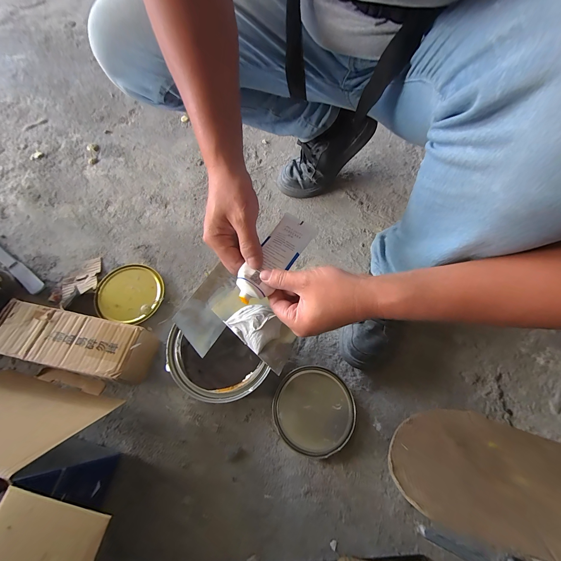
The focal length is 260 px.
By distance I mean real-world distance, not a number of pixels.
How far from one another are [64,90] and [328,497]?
1.39 metres

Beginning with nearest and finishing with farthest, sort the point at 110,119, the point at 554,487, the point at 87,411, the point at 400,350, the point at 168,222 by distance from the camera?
the point at 554,487 → the point at 87,411 → the point at 400,350 → the point at 168,222 → the point at 110,119

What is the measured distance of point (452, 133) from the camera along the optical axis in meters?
0.20

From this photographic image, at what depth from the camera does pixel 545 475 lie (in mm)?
318

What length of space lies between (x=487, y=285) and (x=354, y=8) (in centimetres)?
33.1

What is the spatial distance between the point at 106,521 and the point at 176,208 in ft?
2.01

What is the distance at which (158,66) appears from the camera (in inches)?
15.65

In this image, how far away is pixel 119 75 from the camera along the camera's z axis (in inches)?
16.33

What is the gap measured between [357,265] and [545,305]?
0.41 meters

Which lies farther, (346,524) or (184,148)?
(184,148)

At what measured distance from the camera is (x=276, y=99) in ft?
1.67

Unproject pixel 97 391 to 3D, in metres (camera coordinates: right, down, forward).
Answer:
(-0.323, 0.196, 0.460)

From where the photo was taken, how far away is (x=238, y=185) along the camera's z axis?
0.975 feet

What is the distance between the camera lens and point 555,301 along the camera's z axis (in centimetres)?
21.6

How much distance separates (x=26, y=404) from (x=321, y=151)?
72.8cm

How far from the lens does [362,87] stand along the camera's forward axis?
0.39 metres

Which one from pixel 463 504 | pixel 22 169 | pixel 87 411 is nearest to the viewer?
pixel 463 504

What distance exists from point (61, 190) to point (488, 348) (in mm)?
1126

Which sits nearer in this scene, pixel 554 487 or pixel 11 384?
pixel 554 487

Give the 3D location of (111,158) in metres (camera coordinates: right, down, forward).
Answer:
(-0.497, -0.360, 0.768)

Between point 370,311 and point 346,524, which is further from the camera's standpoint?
point 346,524

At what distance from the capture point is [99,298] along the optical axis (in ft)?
1.86

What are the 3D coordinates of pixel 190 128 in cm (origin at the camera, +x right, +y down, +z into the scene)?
(-28.4, -47.7, 81.9)
